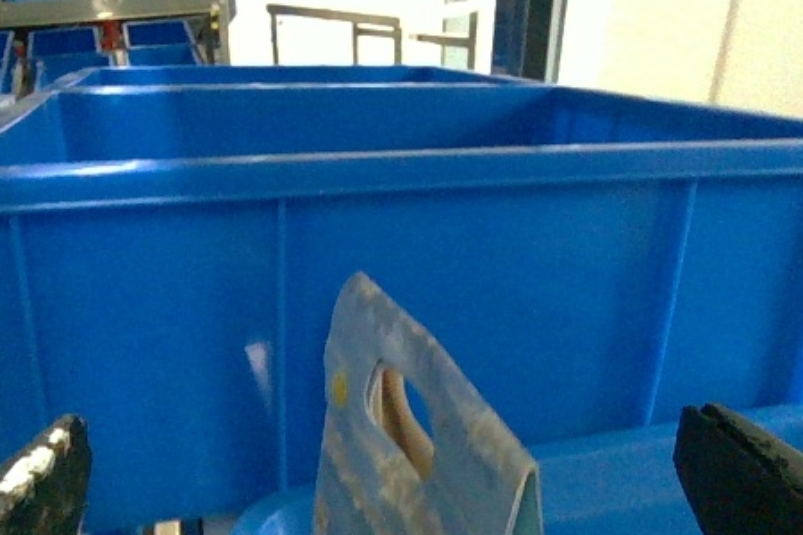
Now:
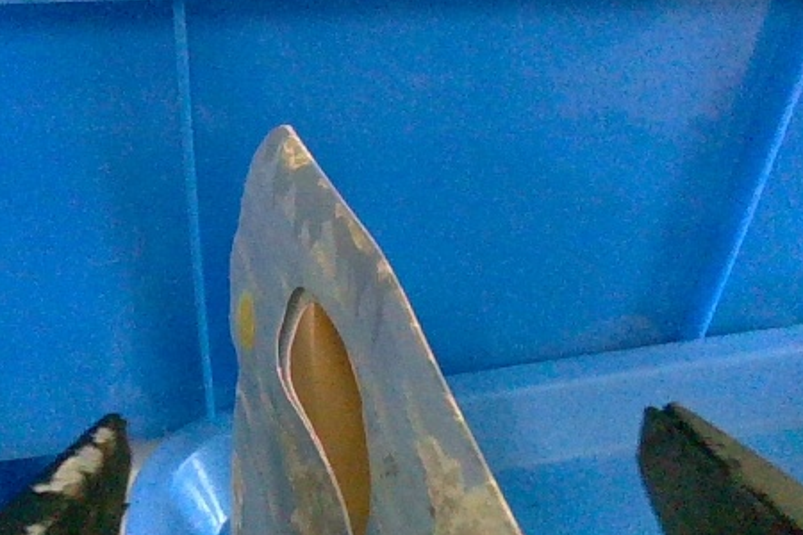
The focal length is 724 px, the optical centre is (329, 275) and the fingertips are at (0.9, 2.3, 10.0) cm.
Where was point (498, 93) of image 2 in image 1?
[488, 253]
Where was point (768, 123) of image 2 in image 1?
[669, 268]
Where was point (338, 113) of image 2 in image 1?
[380, 269]
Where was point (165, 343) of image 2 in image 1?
[251, 439]
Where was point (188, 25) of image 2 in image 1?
[286, 215]
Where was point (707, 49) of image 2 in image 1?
[623, 219]
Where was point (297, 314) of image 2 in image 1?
[377, 377]
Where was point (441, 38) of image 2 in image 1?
[450, 218]
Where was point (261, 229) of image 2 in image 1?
[349, 332]
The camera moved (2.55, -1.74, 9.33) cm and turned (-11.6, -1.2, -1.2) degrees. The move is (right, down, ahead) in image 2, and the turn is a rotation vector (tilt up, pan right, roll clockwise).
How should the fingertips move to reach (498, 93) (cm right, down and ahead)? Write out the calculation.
Match in image 1: (488, 253)
Lens distortion: small, but there's too little parallax to triangulate reliably
Estimated depth ≈ 21.4 cm
Right of the camera = (x - centre x) · depth / focal length = (498 - 329) · 21.4 / 724 = 5.0 cm
Down from the camera = (y - centre y) · depth / focal length = (93 - 275) · 21.4 / 724 = -5.4 cm
From the fingertips = (right, down, depth) - fingertips = (5.0, -5.4, 21.4) - (0.9, 2.3, 10.0) = (4.1, -7.7, 11.4) cm
If I closed now, would that point be between the fingertips? no
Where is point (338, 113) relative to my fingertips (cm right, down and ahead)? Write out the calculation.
Match in image 1: (380, 269)
Lens distortion: small
Without the rotation = (380, 269) rotated by (11.6, 1.2, 1.2) degrees = (398, 121)
Disparity in x = 398 - 338 = 60 px
Pixels from centre = 398 - 329 = 69 px
Depth = (focal length · move right - pixels from centre · move ahead) / disparity = (724 · 2.55 - 69 · 9.33) / 60 = (1846.2 - 643.77) / 60 = 1202.43 / 60 = 20.0 cm
Right of the camera = (x - centre x) · depth / focal length = (338 - 329) · 20.0 / 724 = 0.2 cm
Down from the camera = (y - centre y) · depth / focal length = (113 - 275) · 20.0 / 724 = -4.5 cm
From the fingertips = (right, down, depth) - fingertips = (0.2, -4.5, 20.0) - (0.9, 2.3, 10.0) = (-0.7, -6.8, 10.0) cm
If I closed now, would that point be between the fingertips? no
